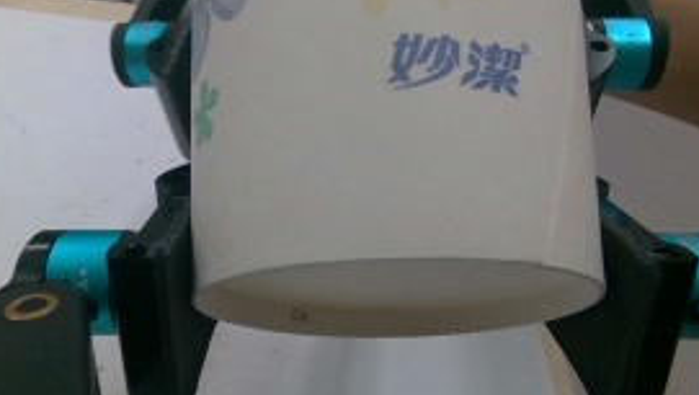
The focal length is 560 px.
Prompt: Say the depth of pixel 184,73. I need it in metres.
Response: 0.122

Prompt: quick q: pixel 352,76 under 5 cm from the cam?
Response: No.

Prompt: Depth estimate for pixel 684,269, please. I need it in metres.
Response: 0.078

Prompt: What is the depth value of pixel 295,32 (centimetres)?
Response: 6.9

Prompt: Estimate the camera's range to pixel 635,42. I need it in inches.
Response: 4.6

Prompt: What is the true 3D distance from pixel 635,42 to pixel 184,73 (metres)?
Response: 0.095

